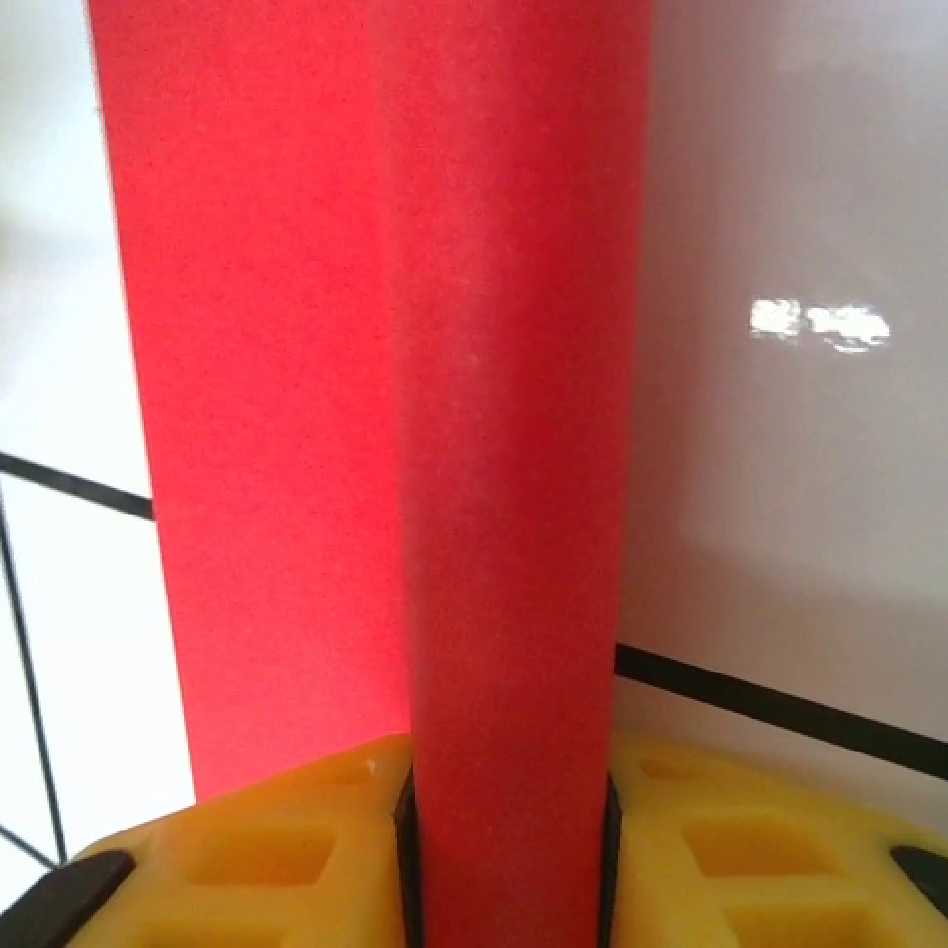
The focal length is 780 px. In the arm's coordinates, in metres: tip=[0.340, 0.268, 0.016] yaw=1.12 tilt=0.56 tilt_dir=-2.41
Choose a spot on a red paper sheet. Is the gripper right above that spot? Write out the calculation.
Red paper sheet: at (510, 397)
Going straight down, the gripper lands at: (527, 750)
Gap right in the image ≈ 0.015 m (as if seen from straight overhead; perspective puts the point's pixel left of the landing spot)
Gap up in the image ≈ 0.049 m
Image right, in the arm's axes = (cos(yaw), sin(yaw)) = (cos(1.12), sin(1.12)) = (0.436, 0.900)
Image up, in the arm's axes = (-sin(yaw), cos(yaw)) = (-0.900, 0.436)
Move = gap right × image right + gap up × image up = 0.015 × (0.436, 0.900) + 0.049 × (-0.900, 0.436) = (-0.038, 0.035) m
New position = tip + move = (0.340, 0.268) + (-0.038, 0.035) = (0.302, 0.303) m
Distance to move = √((-0.038)² + 0.035²) = 0.052 m
Lined up (within 0.02 m)? 0.052 ≥ 0.02, so no
